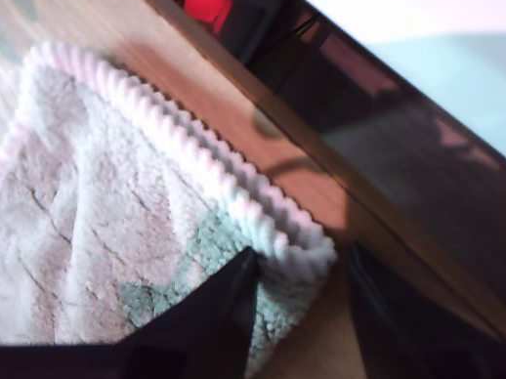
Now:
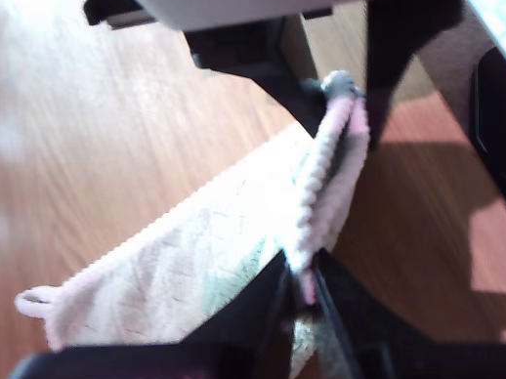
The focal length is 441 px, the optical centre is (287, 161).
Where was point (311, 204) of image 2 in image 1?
moved
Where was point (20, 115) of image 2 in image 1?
out of view
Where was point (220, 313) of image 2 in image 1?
on the gripper
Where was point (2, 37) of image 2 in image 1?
out of view
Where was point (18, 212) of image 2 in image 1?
out of view
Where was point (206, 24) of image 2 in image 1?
moved
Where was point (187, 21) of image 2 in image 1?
moved
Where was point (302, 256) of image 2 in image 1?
moved
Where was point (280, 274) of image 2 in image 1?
on the gripper
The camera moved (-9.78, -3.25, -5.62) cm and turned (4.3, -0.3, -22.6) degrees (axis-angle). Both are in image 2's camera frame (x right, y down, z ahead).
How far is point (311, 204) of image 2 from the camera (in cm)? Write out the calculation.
In image 1: it moved, so can't triangulate
Estimated depth ≈ 12.9 cm
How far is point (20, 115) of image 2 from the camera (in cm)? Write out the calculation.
In image 1: out of view, so can't triangulate
Estimated depth ≈ 37.6 cm
